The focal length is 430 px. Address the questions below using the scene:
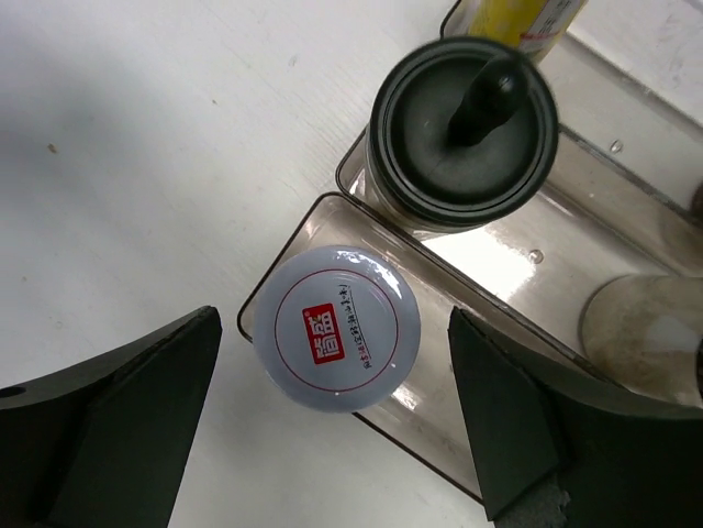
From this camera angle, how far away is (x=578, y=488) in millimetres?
66

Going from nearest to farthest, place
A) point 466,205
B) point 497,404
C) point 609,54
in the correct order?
point 497,404 → point 466,205 → point 609,54

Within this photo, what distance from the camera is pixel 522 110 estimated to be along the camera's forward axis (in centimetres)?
13.5

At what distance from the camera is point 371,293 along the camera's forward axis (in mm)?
151

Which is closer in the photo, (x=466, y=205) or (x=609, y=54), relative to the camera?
(x=466, y=205)

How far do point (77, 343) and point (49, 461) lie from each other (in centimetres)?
22.4

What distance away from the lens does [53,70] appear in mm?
253

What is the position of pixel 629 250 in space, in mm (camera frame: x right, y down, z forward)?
(161, -12, 246)

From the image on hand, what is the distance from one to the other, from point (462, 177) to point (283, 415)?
0.18 m

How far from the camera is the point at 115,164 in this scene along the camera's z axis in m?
0.25

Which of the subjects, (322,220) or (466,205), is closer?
(466,205)

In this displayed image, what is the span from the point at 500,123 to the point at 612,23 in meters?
0.20

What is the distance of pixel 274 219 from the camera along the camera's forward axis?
0.25 metres

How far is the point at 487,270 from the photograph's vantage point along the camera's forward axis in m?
0.25

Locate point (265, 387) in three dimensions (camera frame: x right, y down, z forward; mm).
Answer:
(-51, 69, 255)

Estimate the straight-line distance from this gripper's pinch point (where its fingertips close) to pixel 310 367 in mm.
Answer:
20

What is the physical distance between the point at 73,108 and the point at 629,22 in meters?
0.33

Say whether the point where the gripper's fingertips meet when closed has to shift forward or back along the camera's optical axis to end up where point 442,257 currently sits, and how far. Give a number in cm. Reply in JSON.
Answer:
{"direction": "forward", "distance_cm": 9.7}

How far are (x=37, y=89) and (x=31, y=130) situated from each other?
0.96 inches

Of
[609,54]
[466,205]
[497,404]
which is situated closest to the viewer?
[497,404]

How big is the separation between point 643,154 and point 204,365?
0.26 meters

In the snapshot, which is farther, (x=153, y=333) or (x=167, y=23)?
(x=167, y=23)

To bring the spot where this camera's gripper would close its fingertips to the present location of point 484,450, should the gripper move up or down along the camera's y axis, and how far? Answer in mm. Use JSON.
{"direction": "down", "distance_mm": 30}

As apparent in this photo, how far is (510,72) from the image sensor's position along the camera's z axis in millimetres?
99

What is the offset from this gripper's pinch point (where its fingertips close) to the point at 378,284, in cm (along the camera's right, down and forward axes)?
(1.6, -1.2, 0.2)

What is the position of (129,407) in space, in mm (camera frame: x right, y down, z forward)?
(-47, 29, 90)

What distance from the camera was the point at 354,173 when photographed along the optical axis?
25.0 cm
